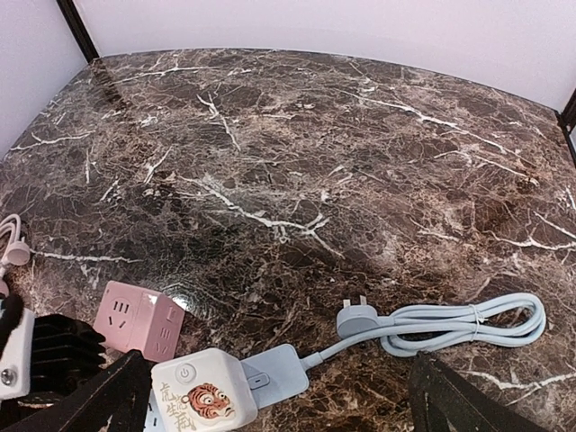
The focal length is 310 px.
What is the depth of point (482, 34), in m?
0.393
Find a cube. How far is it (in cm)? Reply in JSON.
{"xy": [140, 319], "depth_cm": 22.8}
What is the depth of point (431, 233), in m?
0.308
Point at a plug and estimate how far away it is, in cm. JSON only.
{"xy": [356, 319], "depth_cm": 23.8}
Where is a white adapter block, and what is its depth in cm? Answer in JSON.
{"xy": [202, 393], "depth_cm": 17.1}
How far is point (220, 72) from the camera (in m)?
0.518
